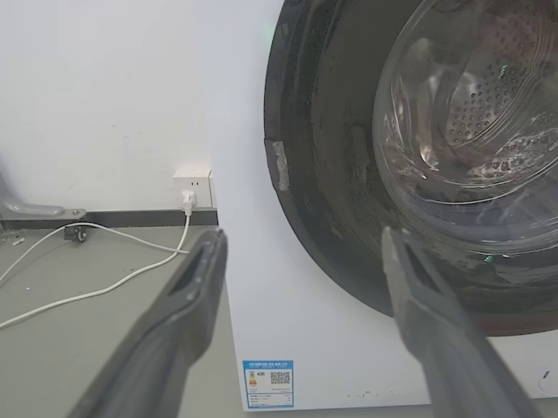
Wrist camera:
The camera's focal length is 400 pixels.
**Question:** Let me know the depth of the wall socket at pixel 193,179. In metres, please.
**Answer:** Approx. 1.100 m.

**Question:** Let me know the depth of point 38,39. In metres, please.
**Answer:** Approx. 0.923 m.

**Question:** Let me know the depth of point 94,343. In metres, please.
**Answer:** Approx. 0.812 m.

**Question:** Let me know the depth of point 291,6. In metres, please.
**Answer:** Approx. 0.304 m.

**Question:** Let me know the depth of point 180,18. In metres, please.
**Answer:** Approx. 0.884 m.

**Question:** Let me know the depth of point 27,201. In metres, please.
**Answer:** Approx. 1.152 m.

